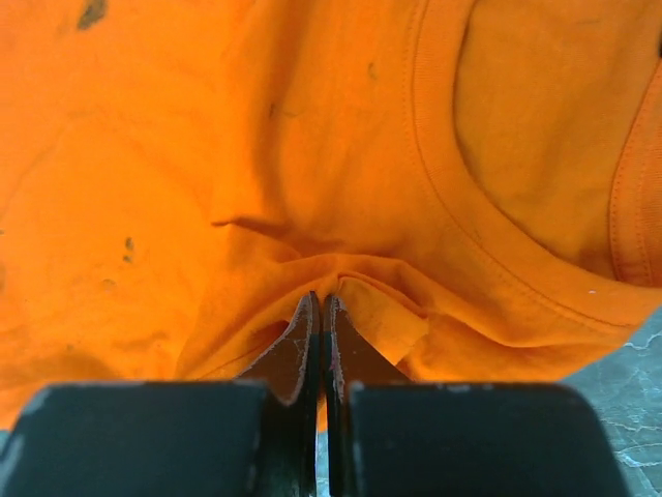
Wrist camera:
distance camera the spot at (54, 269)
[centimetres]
24.1 cm.

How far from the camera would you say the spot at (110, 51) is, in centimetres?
19.1 cm.

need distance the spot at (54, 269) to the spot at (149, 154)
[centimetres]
10.5 cm.

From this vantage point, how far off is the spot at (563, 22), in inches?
5.4 in.

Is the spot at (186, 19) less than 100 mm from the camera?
No.

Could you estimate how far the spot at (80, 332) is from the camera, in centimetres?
25.0 cm.

